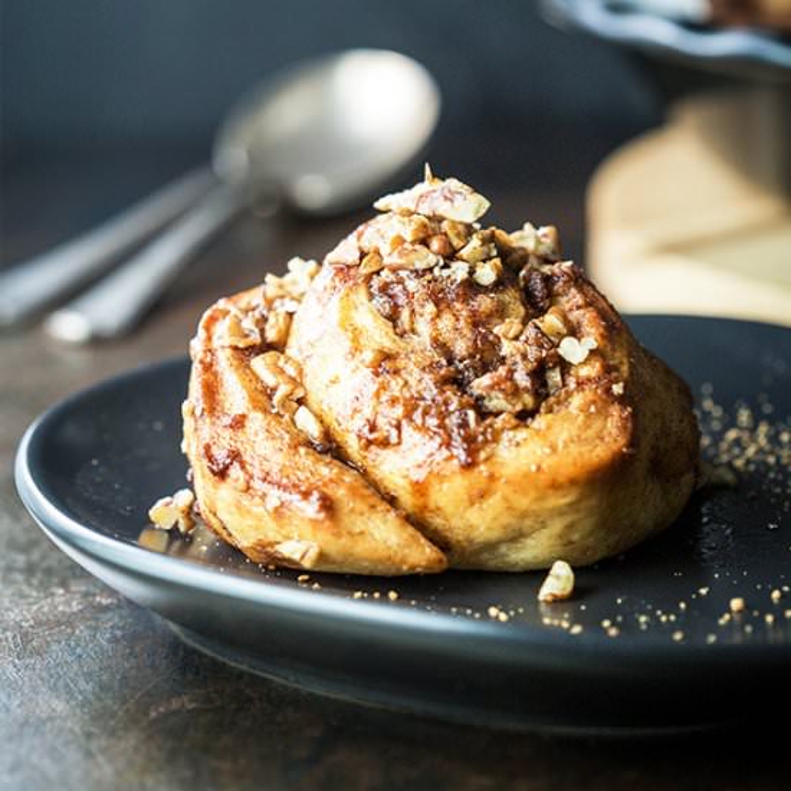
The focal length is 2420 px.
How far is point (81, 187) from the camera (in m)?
0.774
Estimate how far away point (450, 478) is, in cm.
42.0
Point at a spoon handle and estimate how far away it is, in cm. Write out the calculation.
Pixel: (145, 272)
Edge pixels: (61, 340), (246, 187)
Apparent size = √((246 − 61)² + (340 − 187)²) = 240 px
Real size ≈ 6.5 cm
Distance = focal length × real size ÷ apparent size = 2420 × 6.5 ÷ 240 = 65.5 cm
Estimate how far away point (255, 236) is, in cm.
71.3
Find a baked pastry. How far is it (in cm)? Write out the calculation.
Pixel: (435, 406)
Edge pixels: (189, 393), (693, 419)
Apparent size = √((693 − 189)² + (419 − 393)²) = 505 px
Real size ≈ 9.0 cm
Distance = focal length × real size ÷ apparent size = 2420 × 9.0 ÷ 505 = 43.1 cm
